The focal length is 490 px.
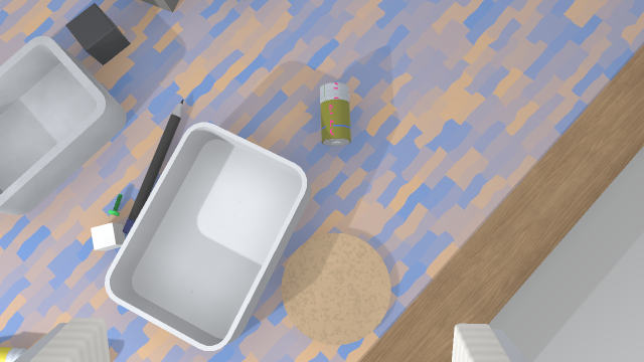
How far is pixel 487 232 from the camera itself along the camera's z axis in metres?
1.197

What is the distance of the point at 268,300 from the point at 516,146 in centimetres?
25.3

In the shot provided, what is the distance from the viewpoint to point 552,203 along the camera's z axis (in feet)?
3.937

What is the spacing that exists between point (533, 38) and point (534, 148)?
10.2 cm

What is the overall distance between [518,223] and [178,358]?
3.255 ft

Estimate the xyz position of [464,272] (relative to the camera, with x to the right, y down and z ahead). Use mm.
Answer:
(346, 221, 1184)

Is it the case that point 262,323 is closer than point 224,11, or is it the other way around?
point 262,323

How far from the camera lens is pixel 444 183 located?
423 millimetres

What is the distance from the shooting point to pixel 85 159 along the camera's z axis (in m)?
0.443

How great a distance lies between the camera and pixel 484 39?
1.458 ft

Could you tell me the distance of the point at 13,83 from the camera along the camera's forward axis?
442 millimetres

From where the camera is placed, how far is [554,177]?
1.211 metres

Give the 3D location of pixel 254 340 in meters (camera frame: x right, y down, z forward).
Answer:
(-0.057, 0.134, 0.409)

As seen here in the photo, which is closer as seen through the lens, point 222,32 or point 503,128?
point 503,128

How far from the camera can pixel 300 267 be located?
0.414 m

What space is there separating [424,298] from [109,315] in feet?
2.913
